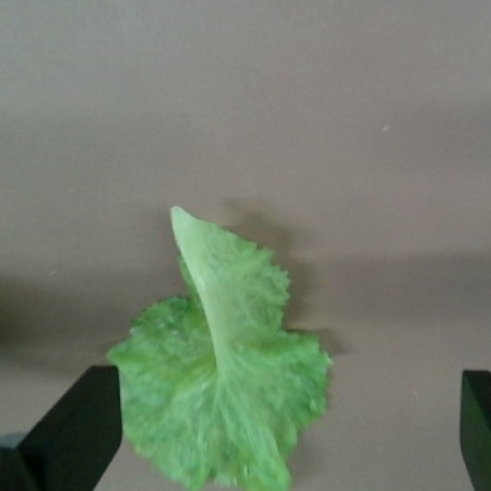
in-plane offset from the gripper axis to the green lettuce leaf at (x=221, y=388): 4.5 centimetres left, 6.3 centimetres down.
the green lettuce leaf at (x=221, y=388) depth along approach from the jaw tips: 12.1 centimetres.
